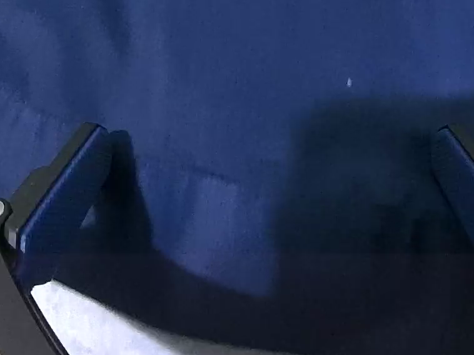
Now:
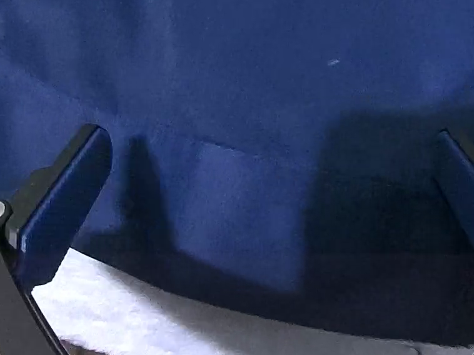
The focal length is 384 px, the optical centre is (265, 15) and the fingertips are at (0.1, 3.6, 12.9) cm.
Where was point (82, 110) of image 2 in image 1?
[63, 130]
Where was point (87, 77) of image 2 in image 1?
[69, 94]
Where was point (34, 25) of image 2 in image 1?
[12, 35]
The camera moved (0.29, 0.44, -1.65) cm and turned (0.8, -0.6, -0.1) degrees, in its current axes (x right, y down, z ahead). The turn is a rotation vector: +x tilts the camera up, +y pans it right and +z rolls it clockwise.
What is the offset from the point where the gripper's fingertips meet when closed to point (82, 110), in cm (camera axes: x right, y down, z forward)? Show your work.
Match in image 1: (63, 130)
Lens distortion: too large to triangulate
Depth by eye ≈ 12.1 cm
Right of the camera ≈ -6.4 cm
Down from the camera ≈ 3.3 cm
Offset = (right, down, depth) − fingertips = (-6.4, 3.3, 12.1) − (0.1, 3.6, 12.9) = (-6.5, -0.3, -0.8) cm
Is that point where the fingertips would close? no
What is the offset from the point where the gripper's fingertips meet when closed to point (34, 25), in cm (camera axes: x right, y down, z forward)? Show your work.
Match in image 1: (12, 35)
Lens distortion: too large to triangulate
Depth by eye ≈ 13.9 cm
Right of the camera ≈ -9.7 cm
Down from the camera ≈ 0.4 cm
Offset = (right, down, depth) − fingertips = (-9.7, 0.4, 13.9) − (0.1, 3.6, 12.9) = (-9.8, -3.2, 1.0) cm
Is that point where the fingertips would close? no
